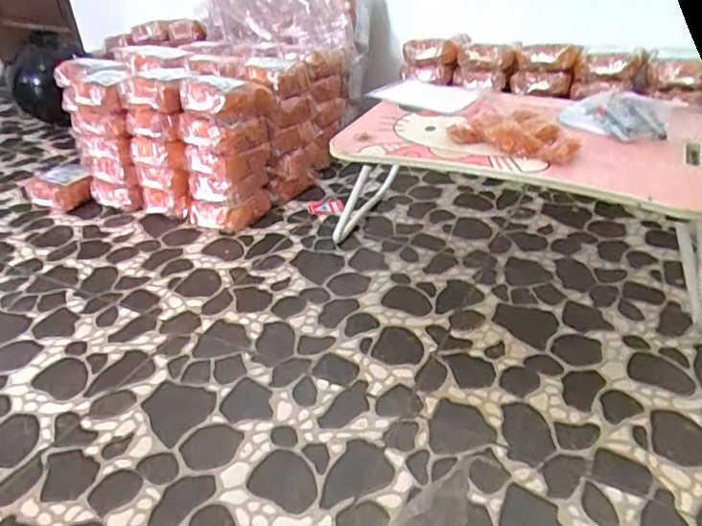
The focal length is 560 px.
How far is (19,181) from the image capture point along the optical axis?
46.84 inches

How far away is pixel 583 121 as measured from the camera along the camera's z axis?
88.7 cm

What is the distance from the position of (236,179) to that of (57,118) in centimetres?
58.2

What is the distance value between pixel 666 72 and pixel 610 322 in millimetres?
504

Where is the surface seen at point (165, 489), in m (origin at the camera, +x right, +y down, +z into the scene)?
(-0.224, 0.273, 0.680)

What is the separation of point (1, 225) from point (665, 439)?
120.2 cm

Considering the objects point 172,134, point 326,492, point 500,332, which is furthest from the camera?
point 172,134

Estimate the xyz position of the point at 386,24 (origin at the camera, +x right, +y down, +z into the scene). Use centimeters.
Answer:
(8.1, -55.3, 130.4)

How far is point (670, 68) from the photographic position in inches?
40.88

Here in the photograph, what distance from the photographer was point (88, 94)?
0.997 metres

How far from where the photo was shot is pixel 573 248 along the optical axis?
1030mm

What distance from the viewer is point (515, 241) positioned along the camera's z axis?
42.05 inches

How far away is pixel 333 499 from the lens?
0.663m

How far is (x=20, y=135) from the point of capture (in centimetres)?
138.5

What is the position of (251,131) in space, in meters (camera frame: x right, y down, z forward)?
(-0.182, -0.240, 1.030)

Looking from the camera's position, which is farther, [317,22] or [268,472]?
[317,22]

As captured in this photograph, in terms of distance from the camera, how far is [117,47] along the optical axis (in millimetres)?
1191

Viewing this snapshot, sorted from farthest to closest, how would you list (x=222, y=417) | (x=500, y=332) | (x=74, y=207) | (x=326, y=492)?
1. (x=74, y=207)
2. (x=500, y=332)
3. (x=222, y=417)
4. (x=326, y=492)

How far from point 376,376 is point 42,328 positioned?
0.542m

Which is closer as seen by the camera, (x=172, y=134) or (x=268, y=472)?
(x=268, y=472)

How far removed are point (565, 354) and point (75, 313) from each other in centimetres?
78.7

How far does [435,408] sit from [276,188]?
0.603 meters

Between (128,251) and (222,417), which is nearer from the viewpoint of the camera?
(222,417)
